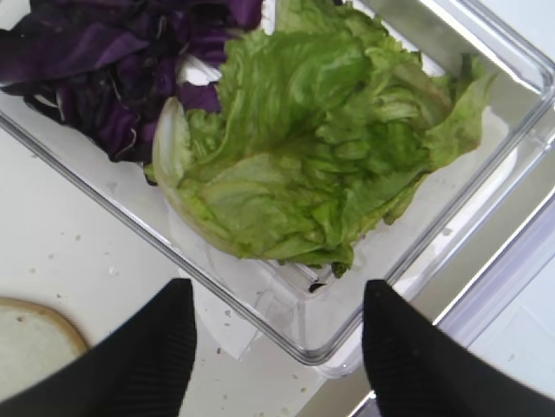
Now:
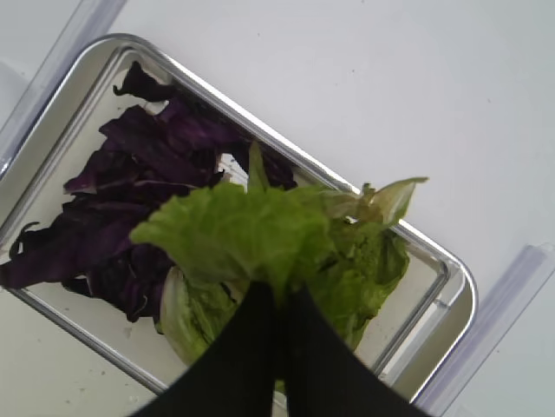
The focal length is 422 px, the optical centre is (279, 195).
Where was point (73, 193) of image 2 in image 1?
out of view
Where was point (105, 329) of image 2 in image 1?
[82, 182]
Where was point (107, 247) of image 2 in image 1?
[86, 56]
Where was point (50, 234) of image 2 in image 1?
[12, 35]
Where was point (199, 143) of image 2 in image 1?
out of view
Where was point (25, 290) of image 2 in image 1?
out of view
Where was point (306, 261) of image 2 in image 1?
moved
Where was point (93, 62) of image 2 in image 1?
out of view
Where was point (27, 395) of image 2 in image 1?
out of view
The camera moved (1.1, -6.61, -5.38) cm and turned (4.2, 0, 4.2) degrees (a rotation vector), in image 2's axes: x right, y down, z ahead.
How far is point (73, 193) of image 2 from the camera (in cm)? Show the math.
In image 1: out of view, so can't triangulate
Depth: about 22.9 cm
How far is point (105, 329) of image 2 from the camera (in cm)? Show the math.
In image 1: (82, 182)
Lens distortion: small
With the camera's turn undone = (82, 182) rotated by (-4.2, 0, -4.2) degrees = (82, 227)
Parallax in y = 227 - 329 = -102 px
Pixels from centre = 227 - 195 = 32 px
Depth = (focal length * move down - pixels from centre * move ahead) / parallax = (422 * (-6.61) - 32 * (-5.38)) / (-102) = (-2789.42 - (-172.16)) / (-102) = -2617.26 / (-102) = 25.7 cm
